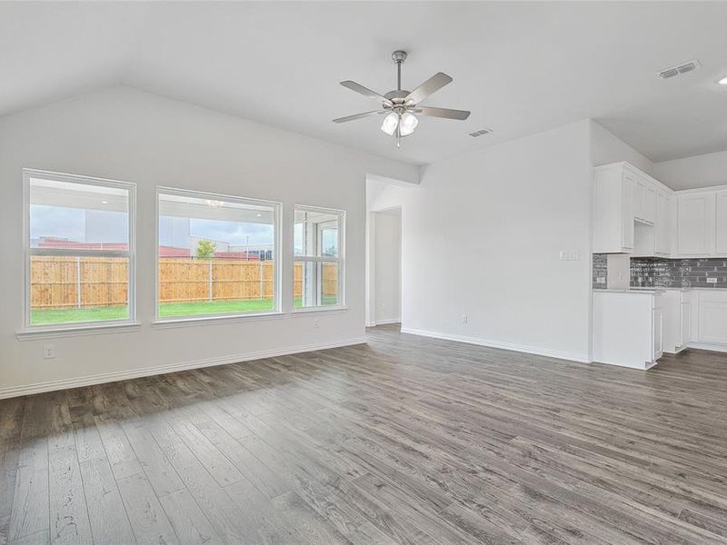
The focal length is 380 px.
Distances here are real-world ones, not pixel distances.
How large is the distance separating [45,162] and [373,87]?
3.20m

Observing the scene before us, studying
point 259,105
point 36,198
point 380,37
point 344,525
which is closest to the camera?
point 344,525

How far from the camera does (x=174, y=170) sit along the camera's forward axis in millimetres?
4341

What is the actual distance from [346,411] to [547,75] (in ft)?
11.9

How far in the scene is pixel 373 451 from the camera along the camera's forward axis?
94.9 inches

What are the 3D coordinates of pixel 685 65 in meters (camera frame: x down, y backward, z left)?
(-1.88, -3.38, -2.93)

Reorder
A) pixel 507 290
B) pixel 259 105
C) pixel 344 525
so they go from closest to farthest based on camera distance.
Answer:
pixel 344 525 → pixel 259 105 → pixel 507 290

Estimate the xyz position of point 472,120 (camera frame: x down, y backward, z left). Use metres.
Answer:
(-1.92, -4.77, -1.38)

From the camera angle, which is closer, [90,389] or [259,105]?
[90,389]

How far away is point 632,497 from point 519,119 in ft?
13.8

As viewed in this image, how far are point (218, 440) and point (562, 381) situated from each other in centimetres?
336

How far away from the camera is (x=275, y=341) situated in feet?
17.0

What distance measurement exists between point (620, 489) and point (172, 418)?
119 inches

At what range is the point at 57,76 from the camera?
3.19m

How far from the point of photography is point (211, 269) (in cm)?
482

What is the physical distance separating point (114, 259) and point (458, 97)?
13.3ft

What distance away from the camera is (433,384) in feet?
12.6

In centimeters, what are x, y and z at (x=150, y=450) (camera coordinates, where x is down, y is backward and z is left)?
(114, -245, 135)

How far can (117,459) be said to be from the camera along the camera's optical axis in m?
2.34

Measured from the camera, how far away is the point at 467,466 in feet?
7.30

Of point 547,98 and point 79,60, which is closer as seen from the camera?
point 79,60

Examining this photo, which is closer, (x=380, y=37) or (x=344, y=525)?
(x=344, y=525)

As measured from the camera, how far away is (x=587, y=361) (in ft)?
15.4
